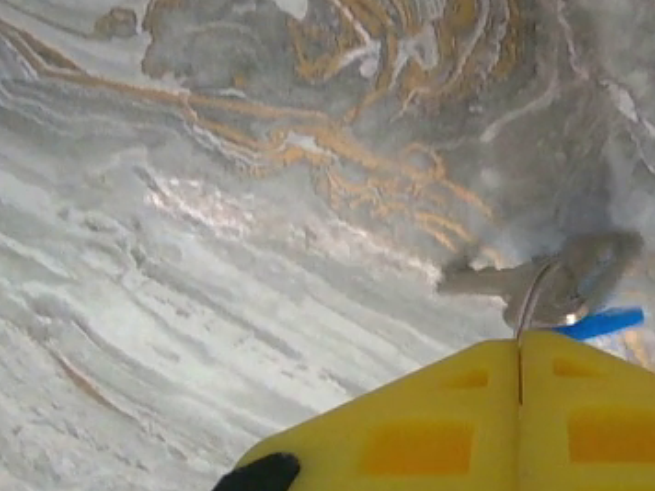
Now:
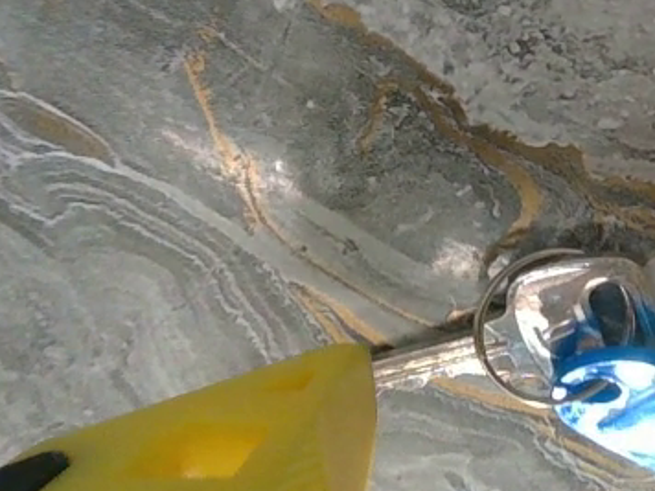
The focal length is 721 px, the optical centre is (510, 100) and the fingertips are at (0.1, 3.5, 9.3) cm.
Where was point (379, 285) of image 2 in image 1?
[45, 8]
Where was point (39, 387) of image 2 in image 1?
out of view
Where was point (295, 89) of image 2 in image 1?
out of view
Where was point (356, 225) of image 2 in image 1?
out of view
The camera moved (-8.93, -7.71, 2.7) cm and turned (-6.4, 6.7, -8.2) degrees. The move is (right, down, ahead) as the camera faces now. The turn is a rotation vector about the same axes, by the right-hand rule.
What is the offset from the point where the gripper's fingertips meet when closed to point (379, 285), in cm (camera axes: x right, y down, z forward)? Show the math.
Match in image 1: (45, 8)
Lens distortion: small
Without the rotation = (45, 8) rotated by (6.4, -6.7, 8.2) degrees = (-73, -168)
Parallax in y = -168 - 285 = -453 px
Pixels from centre = -168 - 100 = -268 px
Depth = (focal length × move down - pixels from centre × move ahead) / parallax = (721 × (-7.71) - (-268) × 2.7) / (-453) = (-5558.91 - (-723.6)) / (-453) = -4835.31 / (-453) = 10.7 cm
Right of the camera = (x - centre x) × depth / focal length = (379 - 510) × 10.7 / 721 = -1.9 cm
Down from the camera = (y - centre y) × depth / focal length = (285 - 100) × 10.7 / 721 = 2.7 cm
From the fingertips = (right, down, depth) - fingertips = (-1.9, 2.7, 10.7) - (0.1, 3.5, 9.3) = (-2.0, -0.8, 1.4) cm
Between the fingers? no
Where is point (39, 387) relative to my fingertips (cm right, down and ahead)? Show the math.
Match in image 1: out of view, so can't triangulate
Estimated depth ≈ 11.4 cm
Right of the camera = (x - centre x) × depth / focal length = (39 - 510) × 11.4 / 721 = -7.4 cm
Down from the camera = (y - centre y) × depth / focal length = (387 - 100) × 11.4 / 721 = 4.5 cm
From the fingertips = (right, down, depth) - fingertips = (-7.4, 4.5, 11.4) - (0.1, 3.5, 9.3) = (-7.5, 1.0, 2.1) cm
Between the fingers? no
